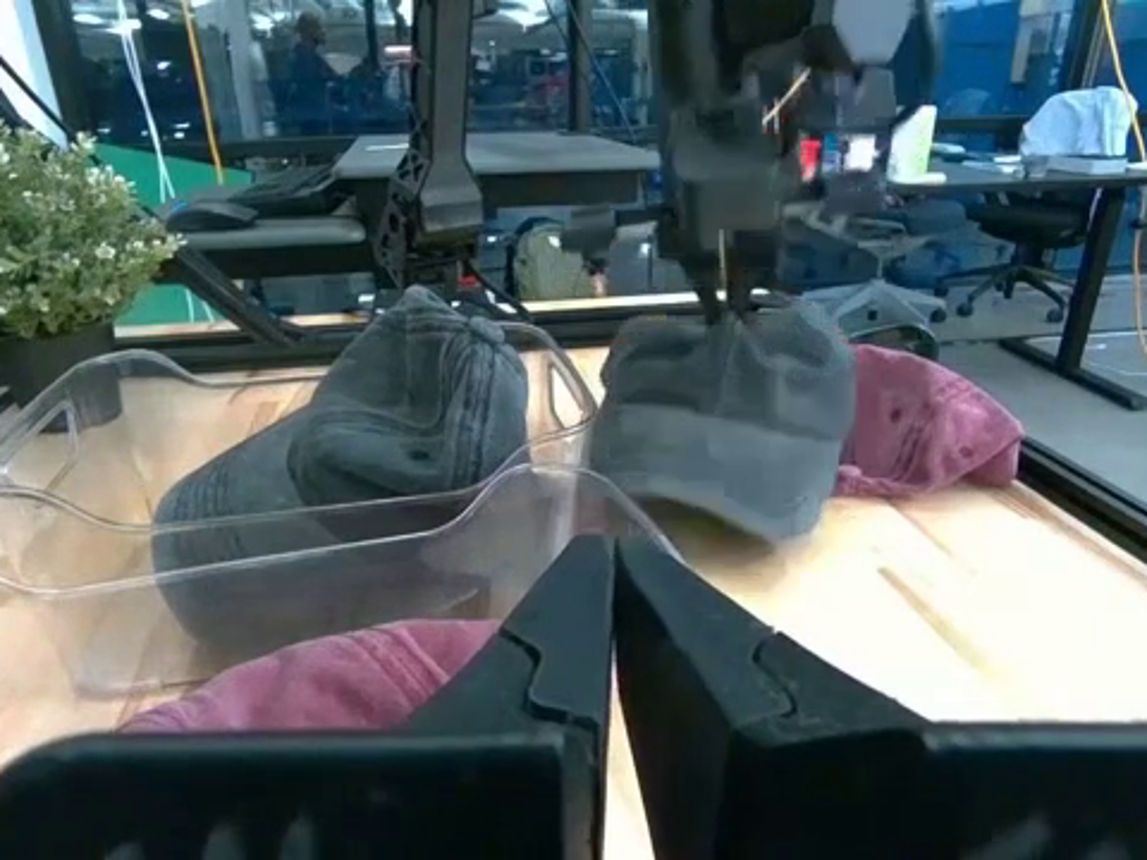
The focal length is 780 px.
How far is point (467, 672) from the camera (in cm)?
6.6
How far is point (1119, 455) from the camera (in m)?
2.400
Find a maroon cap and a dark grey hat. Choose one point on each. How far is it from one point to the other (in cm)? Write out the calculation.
Maroon cap: at (933, 438), depth ≈ 46.8 cm
Dark grey hat: at (720, 428), depth ≈ 43.7 cm
Gap in the image plane ≈ 13.7 cm
Depth gap = 46.8 − 43.7 = 3.1 cm
Distance = √(gap in the image plane² + depth gap²) = √(13.7² + 3.1²) = 14.0 cm
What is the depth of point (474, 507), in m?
0.306
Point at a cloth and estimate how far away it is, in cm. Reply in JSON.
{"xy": [345, 682], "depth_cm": 25.1}
